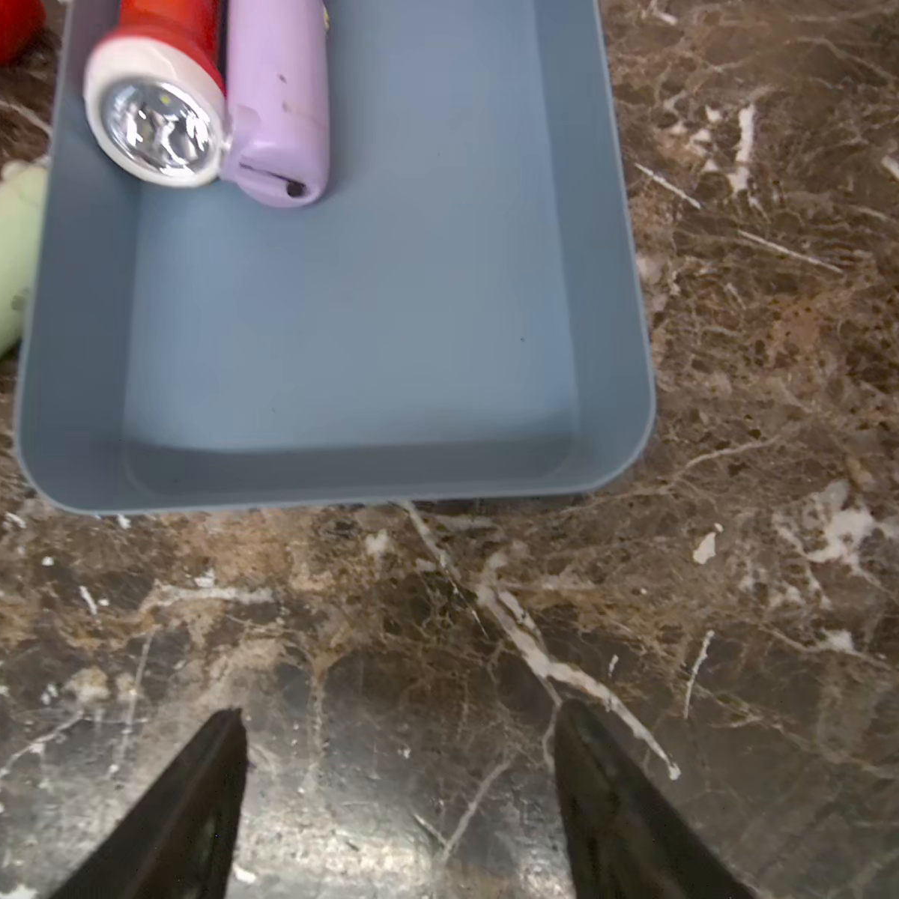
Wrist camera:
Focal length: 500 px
**Question:** How deep is the marble relative to the fingertips, in the gripper's pointing direction in mm?
**Answer:** 68mm

**Question:** Closer to the jaws, the lilac flashlight @ (278, 91) or is it the blue-grey storage box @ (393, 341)?
**Answer:** the blue-grey storage box

**Question:** The marble, left or right of the fingertips, and how much in mm?
**Answer:** 143mm right

